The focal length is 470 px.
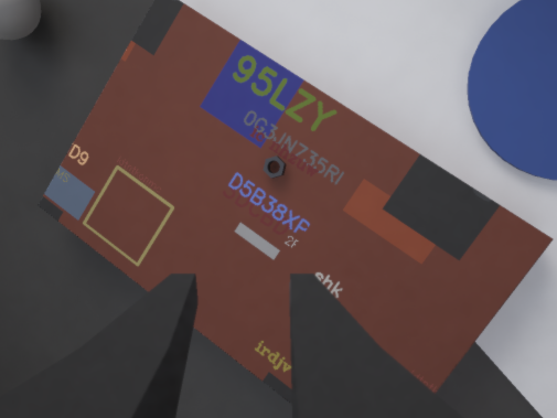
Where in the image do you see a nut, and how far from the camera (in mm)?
(268, 167), 229 mm

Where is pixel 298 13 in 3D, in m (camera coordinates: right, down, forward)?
(0.011, -0.104, 0.246)

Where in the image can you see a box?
(249, 228)

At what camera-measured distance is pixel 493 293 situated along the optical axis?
211 millimetres

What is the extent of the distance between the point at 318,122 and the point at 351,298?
86mm

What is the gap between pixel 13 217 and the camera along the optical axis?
0.981ft

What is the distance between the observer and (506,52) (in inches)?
8.64

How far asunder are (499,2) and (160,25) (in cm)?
17.0

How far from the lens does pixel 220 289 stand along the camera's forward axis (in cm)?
24.2

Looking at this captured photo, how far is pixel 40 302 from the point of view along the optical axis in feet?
0.98

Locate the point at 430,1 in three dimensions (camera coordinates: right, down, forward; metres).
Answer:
(0.077, -0.104, 0.230)

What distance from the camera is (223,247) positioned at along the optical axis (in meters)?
0.24

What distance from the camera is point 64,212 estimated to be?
26.2cm

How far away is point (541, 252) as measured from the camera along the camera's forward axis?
20.5 cm

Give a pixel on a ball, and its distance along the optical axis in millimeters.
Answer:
(1, 3), 253 millimeters
